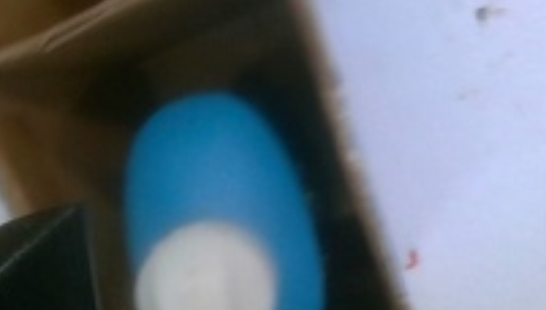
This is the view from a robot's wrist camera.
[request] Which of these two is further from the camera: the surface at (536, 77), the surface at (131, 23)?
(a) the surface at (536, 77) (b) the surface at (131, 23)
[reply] a
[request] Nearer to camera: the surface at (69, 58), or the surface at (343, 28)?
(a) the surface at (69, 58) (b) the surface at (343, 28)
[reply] a
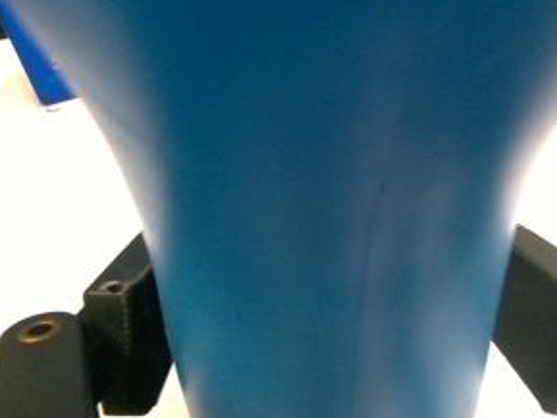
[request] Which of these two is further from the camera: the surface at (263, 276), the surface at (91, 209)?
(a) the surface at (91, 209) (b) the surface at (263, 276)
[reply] a
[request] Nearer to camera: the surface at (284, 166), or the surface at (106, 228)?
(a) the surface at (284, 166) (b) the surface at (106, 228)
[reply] a
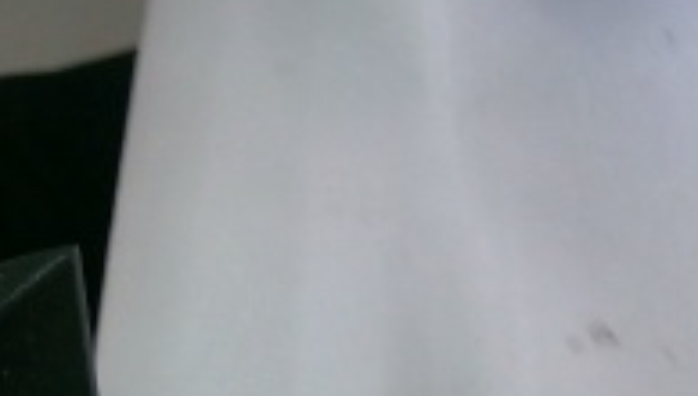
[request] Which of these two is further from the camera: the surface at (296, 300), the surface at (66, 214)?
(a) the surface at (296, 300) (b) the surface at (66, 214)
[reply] b
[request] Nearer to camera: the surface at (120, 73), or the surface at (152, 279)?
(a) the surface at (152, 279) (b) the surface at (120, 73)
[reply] a
